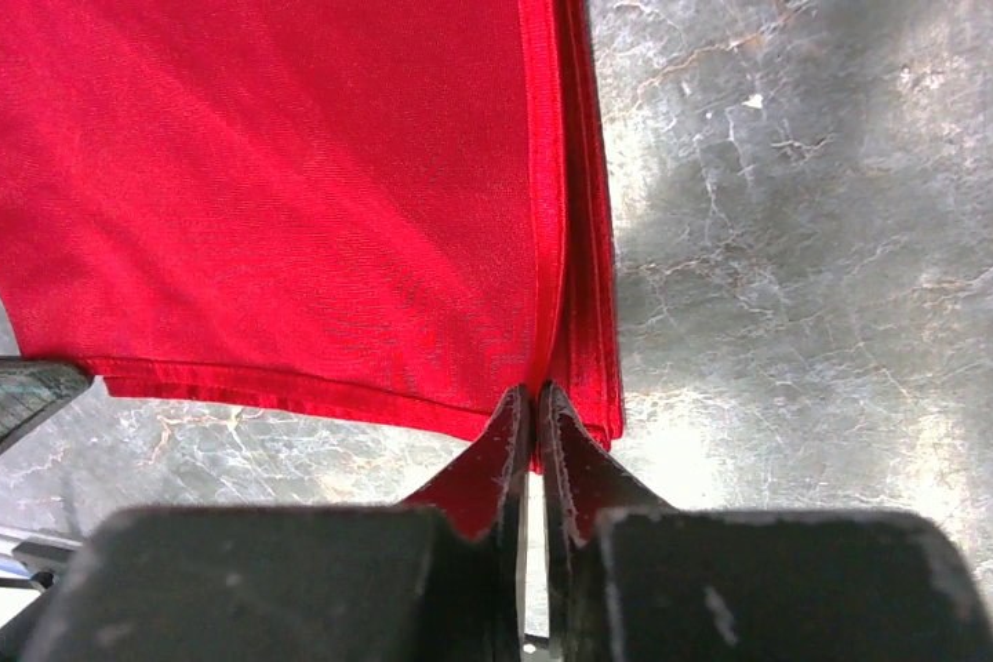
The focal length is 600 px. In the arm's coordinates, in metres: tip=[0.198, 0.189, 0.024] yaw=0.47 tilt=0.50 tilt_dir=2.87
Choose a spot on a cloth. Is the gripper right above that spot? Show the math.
Cloth: pixel (288, 226)
Spot straight below the gripper: (552, 376)
Gap right in the image ≈ -0.086 m
Gap up in the image ≈ 0.028 m
Image right, in the arm's axes = (cos(yaw), sin(yaw)) = (cos(0.47), sin(0.47)) = (0.892, 0.453)
Image up, in the arm's axes = (-sin(yaw), cos(yaw)) = (-0.453, 0.892)
Move = gap right * image right + gap up * image up = -0.086 * (0.892, 0.453) + 0.028 * (-0.453, 0.892) = (-0.089, -0.014) m
Target = tip + move = (0.198, 0.189) + (-0.089, -0.014) = (0.109, 0.175) m
Distance to move = sqrt((-0.089)^2 + (-0.014)^2) = 0.090 m
Lined up (within 0.02 m)? 0.090 >= 0.02, so no
